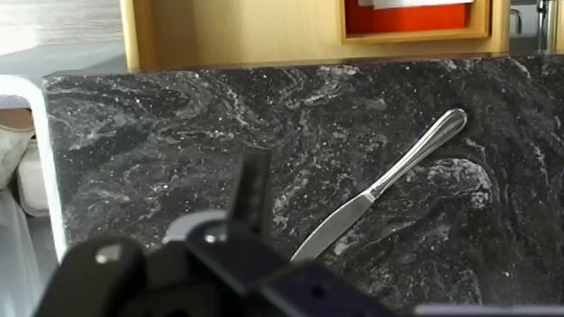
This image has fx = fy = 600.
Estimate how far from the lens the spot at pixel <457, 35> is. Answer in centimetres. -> 60.0
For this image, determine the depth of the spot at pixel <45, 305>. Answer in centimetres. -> 9.8
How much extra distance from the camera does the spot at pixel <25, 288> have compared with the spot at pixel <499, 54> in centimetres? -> 42.2
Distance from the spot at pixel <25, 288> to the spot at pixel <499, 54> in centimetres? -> 77.3
